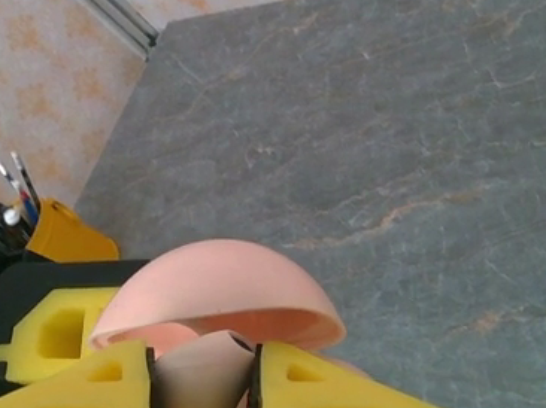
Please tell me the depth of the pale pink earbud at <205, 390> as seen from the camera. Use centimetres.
8.7 cm
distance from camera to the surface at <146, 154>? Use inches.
28.7 in
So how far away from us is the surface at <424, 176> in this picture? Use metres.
0.495 m
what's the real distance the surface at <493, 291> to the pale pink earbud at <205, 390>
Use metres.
0.375 m
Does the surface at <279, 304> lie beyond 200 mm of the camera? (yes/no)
no
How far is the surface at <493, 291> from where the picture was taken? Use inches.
16.7 in
